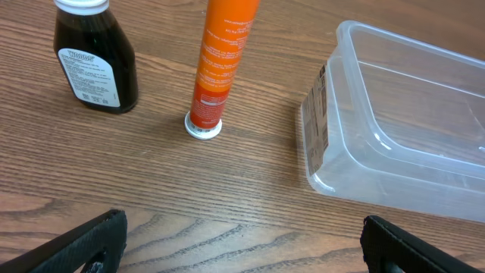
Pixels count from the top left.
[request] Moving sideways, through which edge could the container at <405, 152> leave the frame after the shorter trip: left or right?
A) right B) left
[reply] A
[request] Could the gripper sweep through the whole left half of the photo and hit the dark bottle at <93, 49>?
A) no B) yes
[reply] B
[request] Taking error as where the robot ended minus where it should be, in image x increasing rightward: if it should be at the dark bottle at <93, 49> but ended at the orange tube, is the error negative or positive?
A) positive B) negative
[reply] A
